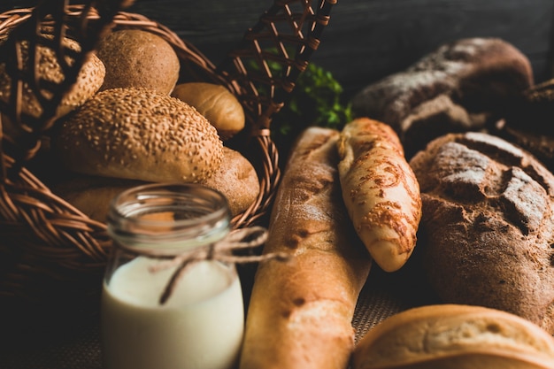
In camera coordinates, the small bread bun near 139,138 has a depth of 55.4 centimetres.
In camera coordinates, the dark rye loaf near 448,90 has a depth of 91.8 centimetres.
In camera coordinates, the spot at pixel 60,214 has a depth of 51.6 centimetres.
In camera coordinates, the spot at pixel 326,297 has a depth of 53.6 centimetres.
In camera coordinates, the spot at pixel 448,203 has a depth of 64.2 centimetres.
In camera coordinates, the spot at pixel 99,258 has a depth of 53.4 centimetres.
